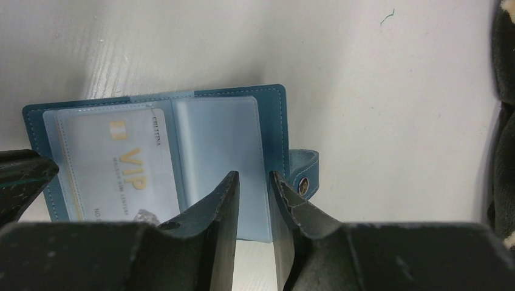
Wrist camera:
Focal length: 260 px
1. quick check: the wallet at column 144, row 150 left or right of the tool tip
Hmm, left.
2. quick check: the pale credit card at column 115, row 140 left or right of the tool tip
Hmm, left.
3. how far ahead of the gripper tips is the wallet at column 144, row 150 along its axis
0.7 in along the approach axis.
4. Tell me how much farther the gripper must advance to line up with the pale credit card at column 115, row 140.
Close to 0.8 in.
